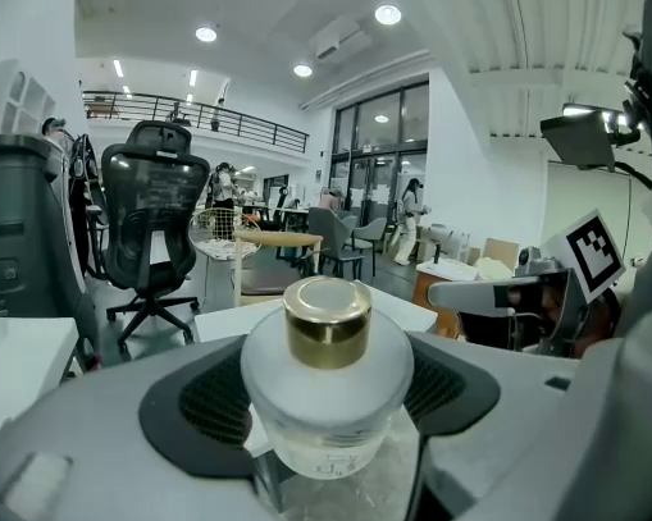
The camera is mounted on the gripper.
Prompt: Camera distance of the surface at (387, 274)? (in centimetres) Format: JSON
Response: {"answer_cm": 271.4}

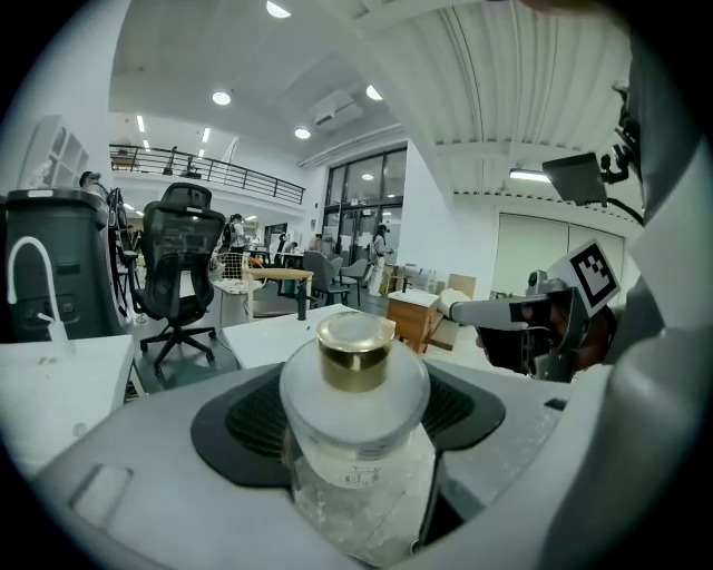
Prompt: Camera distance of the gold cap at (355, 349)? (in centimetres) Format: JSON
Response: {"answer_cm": 5.2}

